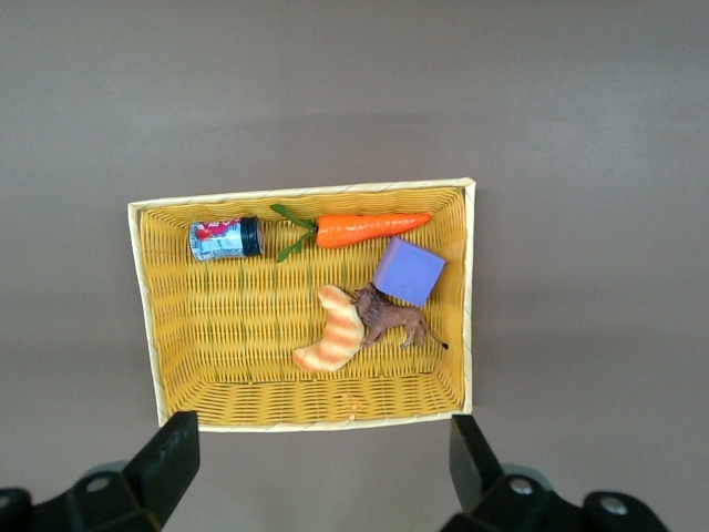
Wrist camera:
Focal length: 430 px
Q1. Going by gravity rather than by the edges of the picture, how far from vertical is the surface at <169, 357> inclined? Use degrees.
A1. 17°.

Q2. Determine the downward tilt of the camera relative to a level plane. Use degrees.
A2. 81°.

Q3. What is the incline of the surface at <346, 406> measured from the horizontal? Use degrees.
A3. 68°.

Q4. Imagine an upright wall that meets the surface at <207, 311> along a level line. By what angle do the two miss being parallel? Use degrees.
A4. 90°.

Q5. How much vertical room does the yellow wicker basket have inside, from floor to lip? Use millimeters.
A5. 67 millimetres.

